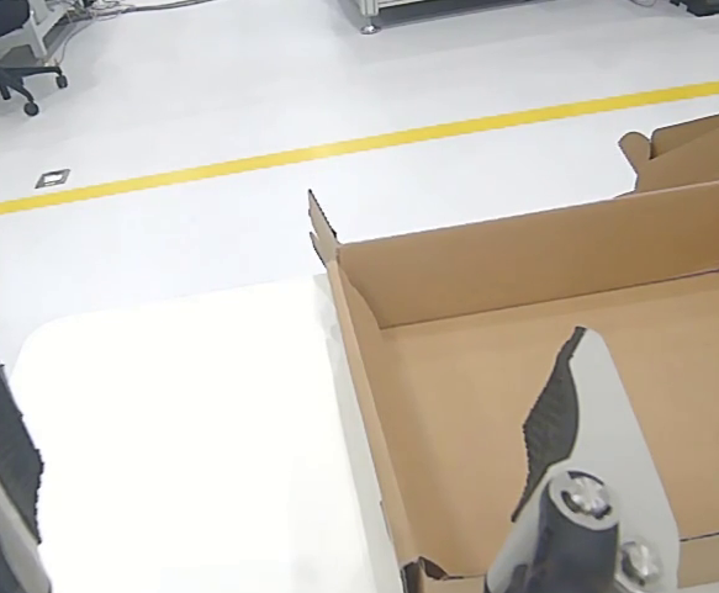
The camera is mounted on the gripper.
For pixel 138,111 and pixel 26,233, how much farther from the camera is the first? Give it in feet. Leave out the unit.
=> 2.2
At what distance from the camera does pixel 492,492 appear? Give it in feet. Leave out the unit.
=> 1.1
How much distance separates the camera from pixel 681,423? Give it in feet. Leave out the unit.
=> 1.2
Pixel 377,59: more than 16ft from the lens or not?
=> No.
